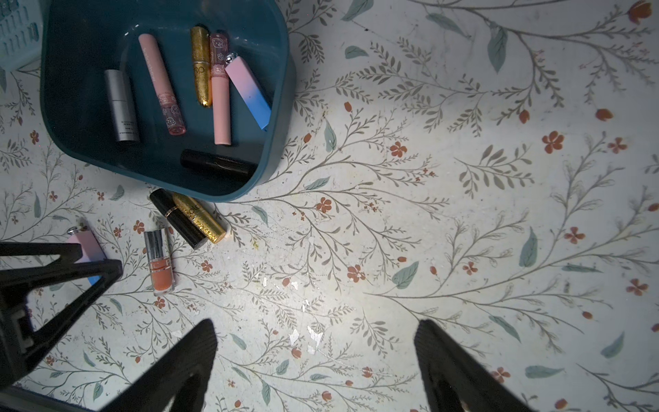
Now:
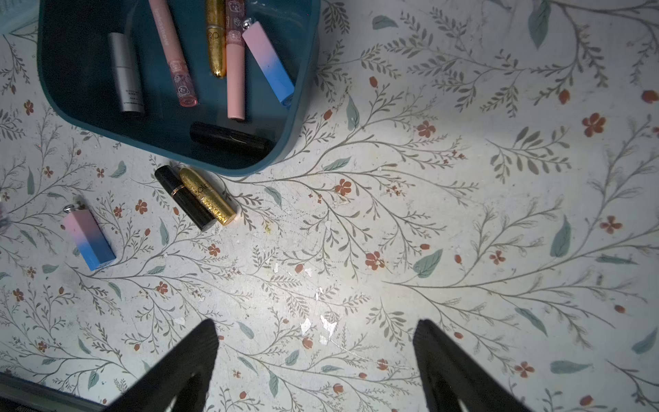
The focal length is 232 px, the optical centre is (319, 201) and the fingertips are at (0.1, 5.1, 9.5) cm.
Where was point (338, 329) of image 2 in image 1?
[324, 338]
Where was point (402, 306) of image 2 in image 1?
[383, 316]
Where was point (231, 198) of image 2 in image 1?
[221, 217]
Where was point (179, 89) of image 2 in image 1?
[168, 119]
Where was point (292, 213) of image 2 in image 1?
[278, 230]
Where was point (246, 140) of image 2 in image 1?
[231, 165]
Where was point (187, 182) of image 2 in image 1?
[179, 204]
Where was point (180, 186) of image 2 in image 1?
[173, 207]
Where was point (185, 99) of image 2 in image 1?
[174, 128]
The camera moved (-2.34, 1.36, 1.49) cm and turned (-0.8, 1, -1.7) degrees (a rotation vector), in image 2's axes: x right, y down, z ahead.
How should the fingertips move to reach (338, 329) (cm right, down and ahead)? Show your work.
In image 1: (324, 338)
Lens distortion: small
With the camera's turn undone = (324, 338) rotated by (0.8, -1, 1.7) degrees = (316, 334)
Parallax in x = 316 - 338 = -22 px
Pixels from centre = 316 - 319 = -3 px
Depth = (focal length * move right - pixels from centre * move ahead) / parallax = (232 * (-2.34) - (-3) * 1.49) / (-22) = (-542.88 - (-4.47)) / (-22) = -538.41 / (-22) = 24.5 cm
Right of the camera ≈ 2.0 cm
Down from the camera ≈ 12.6 cm
Offset = (right, down, depth) - fingertips = (2.0, 12.6, 24.5) - (0.1, 5.1, 9.5) = (1.9, 7.5, 15.0) cm
If I closed now, would that point be between the fingertips? no
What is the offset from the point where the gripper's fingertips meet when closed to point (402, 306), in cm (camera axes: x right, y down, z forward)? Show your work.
In image 1: (383, 316)
Lens distortion: small
With the camera's turn undone = (383, 316) rotated by (0.8, -1, 1.7) degrees = (375, 313)
Parallax in x = 375 - 402 = -27 px
Pixels from centre = 375 - 319 = 56 px
Depth = (focal length * move right - pixels from centre * move ahead) / parallax = (232 * (-2.34) - 56 * 1.49) / (-27) = (-542.88 - 83.44) / (-27) = -626.32 / (-27) = 23.2 cm
Right of the camera ≈ 8.3 cm
Down from the camera ≈ 9.8 cm
Offset = (right, down, depth) - fingertips = (8.3, 9.8, 23.2) - (0.1, 5.1, 9.5) = (8.2, 4.7, 13.7) cm
If I closed now, would that point be between the fingertips? no
